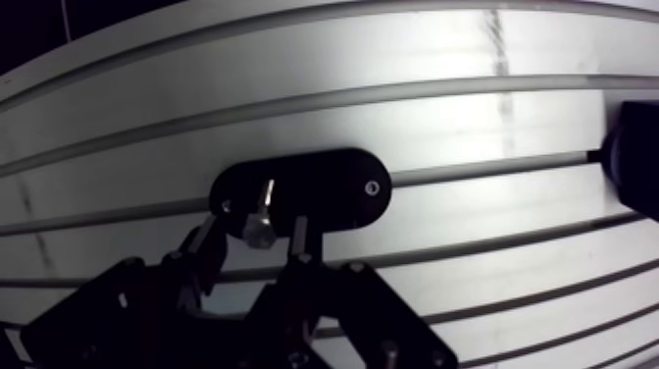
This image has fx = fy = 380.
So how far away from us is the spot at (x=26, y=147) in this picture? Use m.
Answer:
0.214m.
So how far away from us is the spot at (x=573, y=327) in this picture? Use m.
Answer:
0.240m.
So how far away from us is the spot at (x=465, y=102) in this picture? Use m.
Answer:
0.199m.
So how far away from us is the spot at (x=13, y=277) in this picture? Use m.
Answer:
0.247m.
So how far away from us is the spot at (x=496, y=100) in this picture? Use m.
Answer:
0.198m.
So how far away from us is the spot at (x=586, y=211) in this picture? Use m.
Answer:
0.214m.
